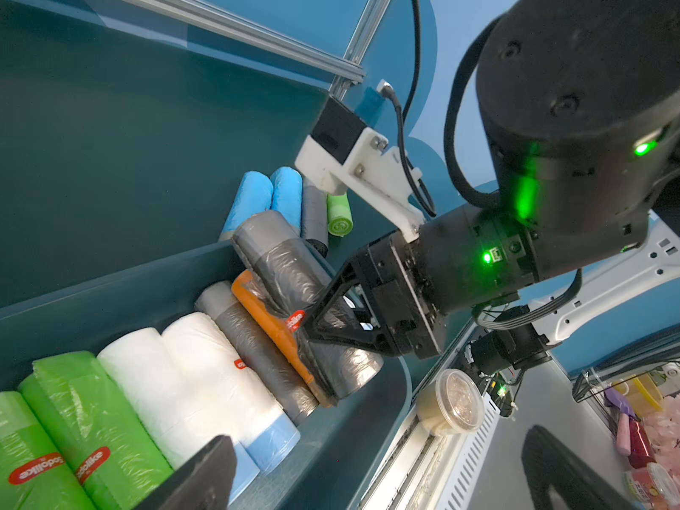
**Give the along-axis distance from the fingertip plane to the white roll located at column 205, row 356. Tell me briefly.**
Close to 124 millimeters.

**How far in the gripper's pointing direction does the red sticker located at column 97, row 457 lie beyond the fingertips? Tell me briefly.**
Close to 48 millimeters.

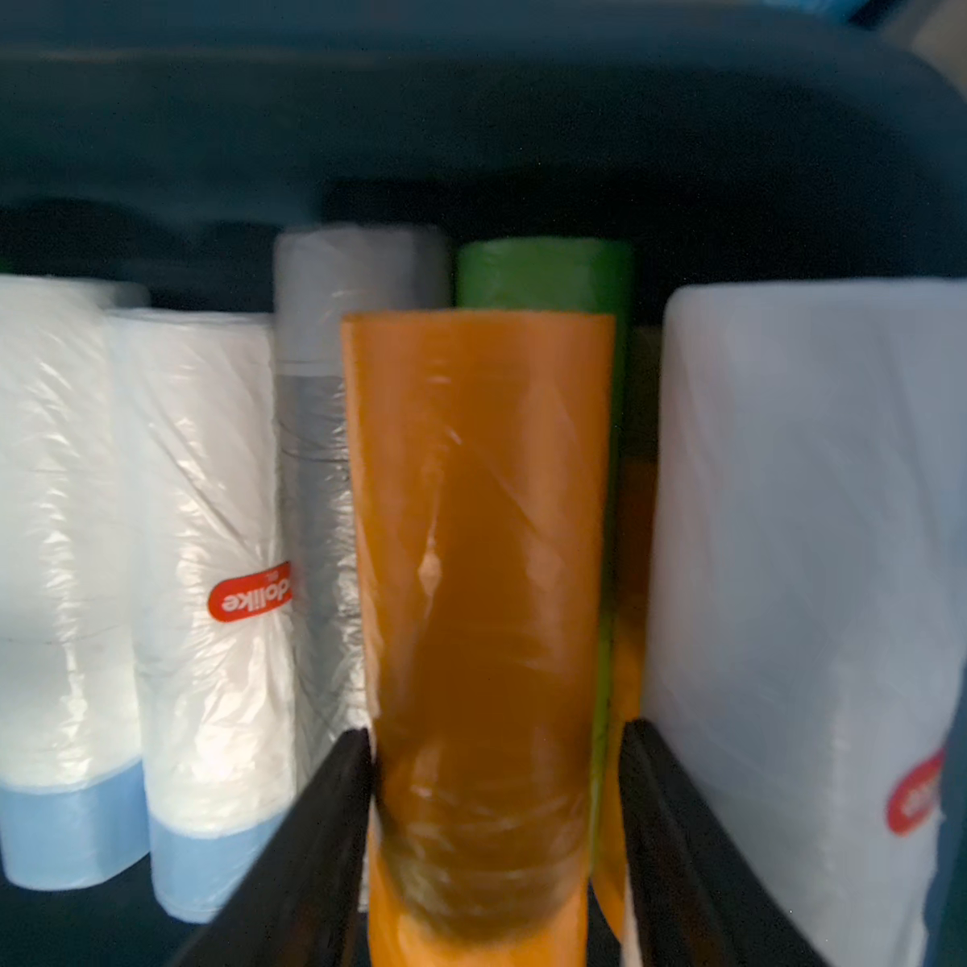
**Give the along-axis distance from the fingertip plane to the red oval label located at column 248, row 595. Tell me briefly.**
Close to 40 millimeters.

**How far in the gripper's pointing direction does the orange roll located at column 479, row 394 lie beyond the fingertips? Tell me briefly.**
Close to 6 millimeters.

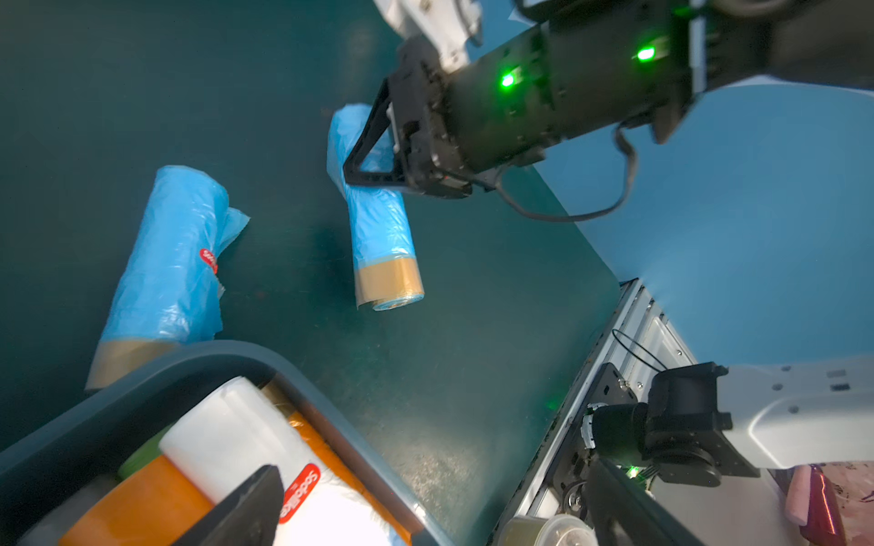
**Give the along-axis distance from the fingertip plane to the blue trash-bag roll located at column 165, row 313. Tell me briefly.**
Close to 98 millimeters.

